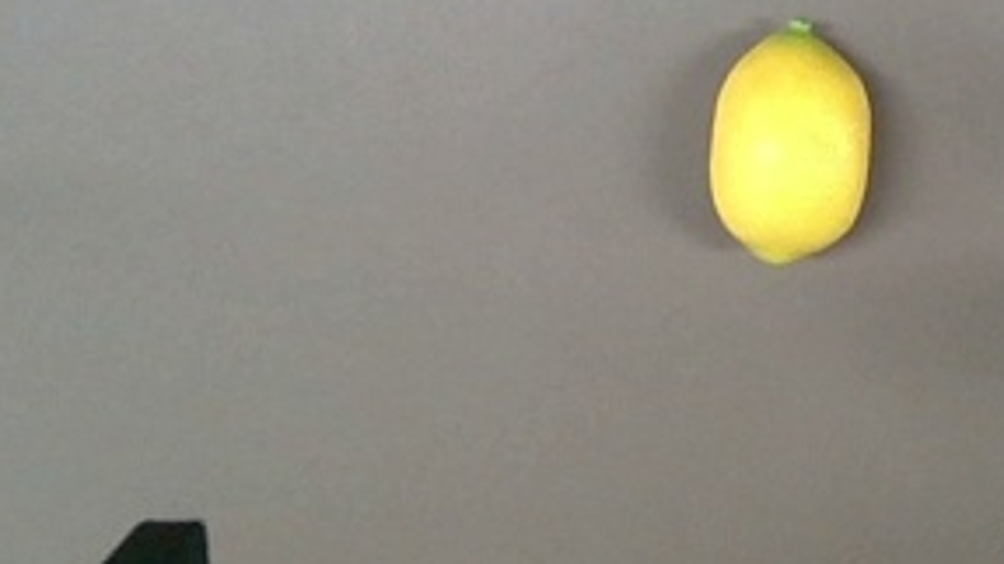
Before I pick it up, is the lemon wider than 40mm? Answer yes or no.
Yes.
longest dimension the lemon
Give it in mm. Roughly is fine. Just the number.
91
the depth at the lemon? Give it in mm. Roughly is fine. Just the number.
501
